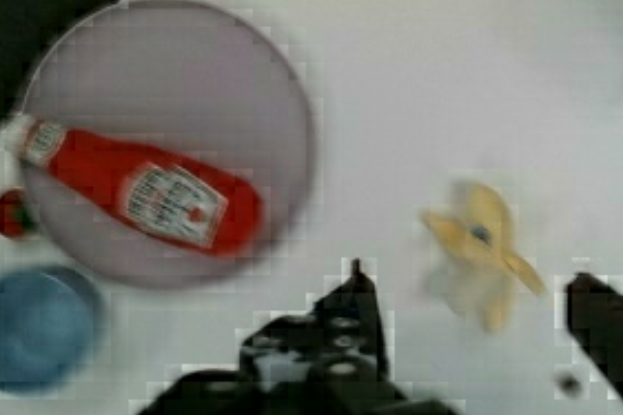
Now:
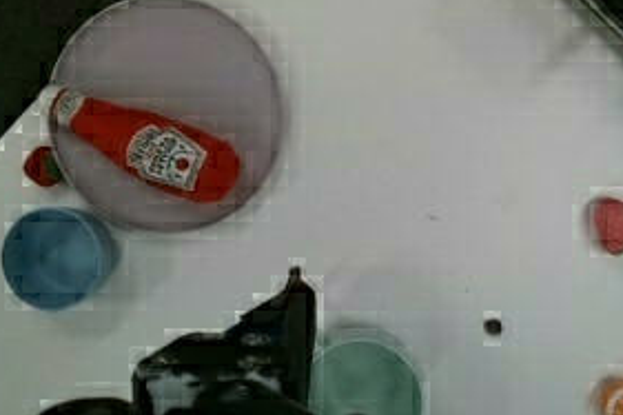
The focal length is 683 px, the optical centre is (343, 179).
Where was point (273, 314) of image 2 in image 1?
on the gripper
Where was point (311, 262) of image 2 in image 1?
hidden
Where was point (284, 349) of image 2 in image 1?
on the gripper
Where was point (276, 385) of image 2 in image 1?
on the gripper
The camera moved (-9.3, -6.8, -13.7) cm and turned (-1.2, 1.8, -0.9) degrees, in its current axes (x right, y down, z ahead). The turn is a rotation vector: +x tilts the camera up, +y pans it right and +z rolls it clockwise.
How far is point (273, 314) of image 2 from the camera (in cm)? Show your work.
In image 1: it moves with the camera, so can't triangulate
Depth by eye ≈ 13.4 cm
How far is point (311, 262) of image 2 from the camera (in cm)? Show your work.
In image 1: hidden, so can't triangulate
Depth by eye ≈ 61.6 cm
